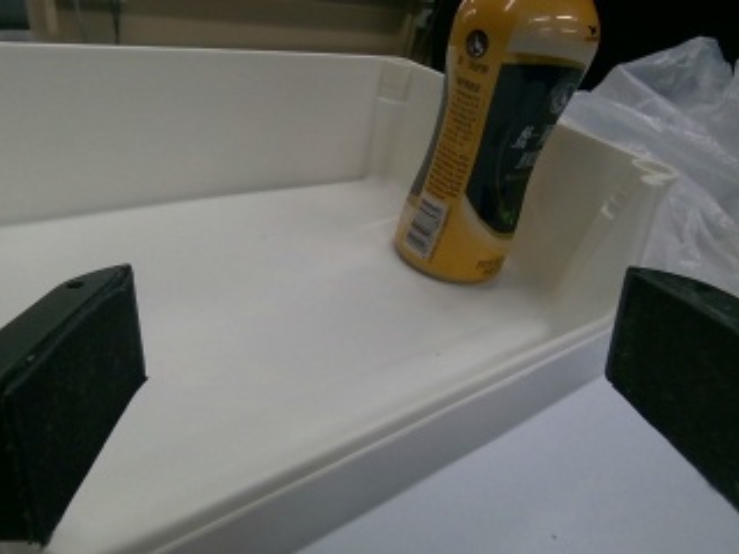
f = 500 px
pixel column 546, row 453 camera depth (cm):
19
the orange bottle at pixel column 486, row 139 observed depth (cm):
23
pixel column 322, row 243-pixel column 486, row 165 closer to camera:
pixel column 486, row 165
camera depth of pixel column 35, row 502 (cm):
6
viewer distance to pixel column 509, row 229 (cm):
26
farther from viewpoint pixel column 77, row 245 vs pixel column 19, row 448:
pixel column 77, row 245
